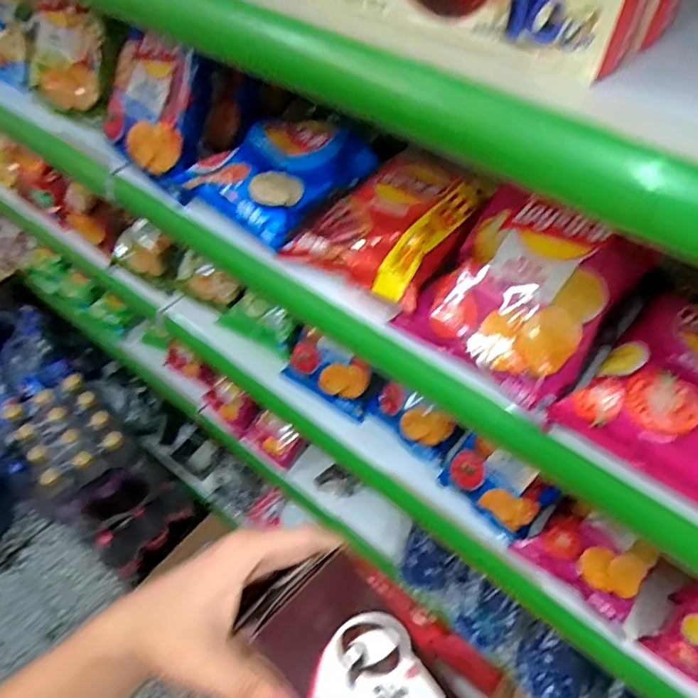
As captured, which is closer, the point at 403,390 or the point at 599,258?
the point at 599,258

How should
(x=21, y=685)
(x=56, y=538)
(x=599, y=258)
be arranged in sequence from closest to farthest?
(x=21, y=685)
(x=599, y=258)
(x=56, y=538)

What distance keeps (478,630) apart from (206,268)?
0.691m

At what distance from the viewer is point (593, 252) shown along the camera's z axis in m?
0.433

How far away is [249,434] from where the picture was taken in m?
1.080

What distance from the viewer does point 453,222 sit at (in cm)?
52.3

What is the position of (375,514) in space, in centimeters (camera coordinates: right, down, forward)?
(4.8, 29.9, 98.2)

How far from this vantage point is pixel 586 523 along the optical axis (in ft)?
2.001

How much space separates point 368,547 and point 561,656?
1.080 ft

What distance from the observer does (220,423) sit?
1101 millimetres

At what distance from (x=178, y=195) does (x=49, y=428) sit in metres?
0.660

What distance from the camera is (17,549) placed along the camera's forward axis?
137.5 cm

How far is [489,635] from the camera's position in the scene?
81.8 cm

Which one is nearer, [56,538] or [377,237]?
[377,237]

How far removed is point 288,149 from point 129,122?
0.603 ft

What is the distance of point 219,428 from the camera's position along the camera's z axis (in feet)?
3.628

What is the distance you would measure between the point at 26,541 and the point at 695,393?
1.527 metres

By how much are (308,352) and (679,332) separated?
44.7 centimetres

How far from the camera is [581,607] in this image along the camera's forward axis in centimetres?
57.7

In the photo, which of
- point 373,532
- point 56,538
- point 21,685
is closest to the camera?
point 21,685

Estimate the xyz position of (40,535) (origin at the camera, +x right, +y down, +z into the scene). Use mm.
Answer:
(-790, 477, 1393)

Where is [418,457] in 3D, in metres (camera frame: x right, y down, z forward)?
(0.091, 0.142, 0.716)

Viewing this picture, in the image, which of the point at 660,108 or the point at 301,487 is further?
the point at 301,487
